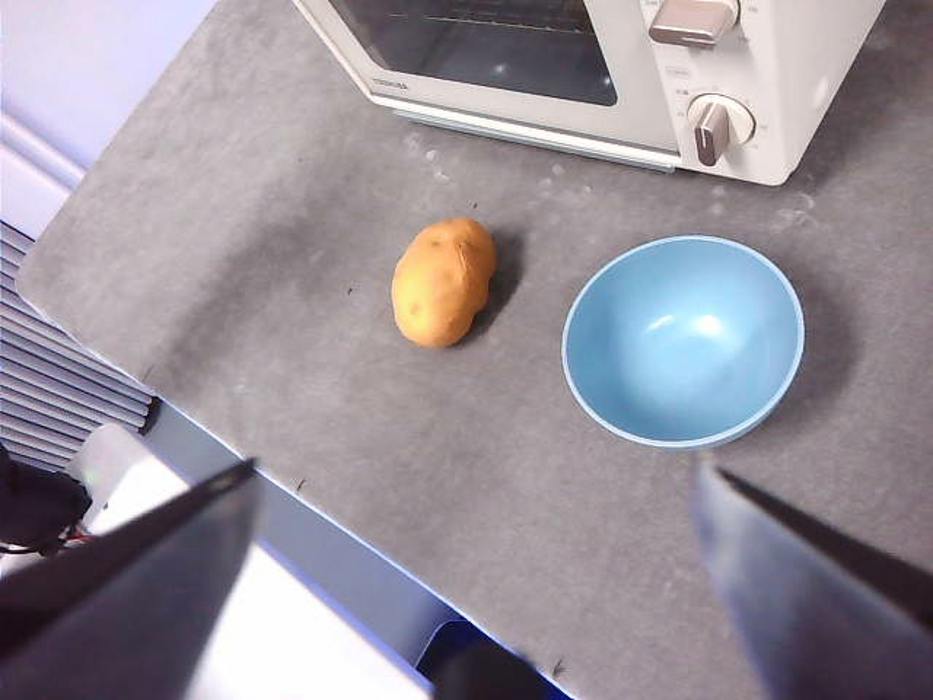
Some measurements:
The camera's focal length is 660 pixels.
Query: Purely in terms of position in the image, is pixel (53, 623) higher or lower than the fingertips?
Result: Pixel (53, 623) is lower in the image.
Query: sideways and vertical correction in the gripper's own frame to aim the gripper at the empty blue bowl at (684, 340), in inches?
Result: To line the gripper up with the empty blue bowl at (684, 340) in its own frame, it should move 4.9in right and 2.6in down.
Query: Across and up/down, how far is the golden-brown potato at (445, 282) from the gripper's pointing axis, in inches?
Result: Go 0.8in left and 1.7in down.
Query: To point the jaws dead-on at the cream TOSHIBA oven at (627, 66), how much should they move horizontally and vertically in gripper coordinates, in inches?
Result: It's 3.3in right and 3.4in up in the gripper's frame.
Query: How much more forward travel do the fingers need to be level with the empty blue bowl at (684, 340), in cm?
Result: 25.3cm or so.
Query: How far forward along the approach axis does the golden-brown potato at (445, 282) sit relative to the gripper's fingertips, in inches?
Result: Around 11.9in to go.
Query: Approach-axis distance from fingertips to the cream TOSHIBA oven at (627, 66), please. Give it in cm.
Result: That'd be 28.1cm.
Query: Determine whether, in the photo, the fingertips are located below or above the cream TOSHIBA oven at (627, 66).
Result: In the photo, the fingertips are below the cream TOSHIBA oven at (627, 66).
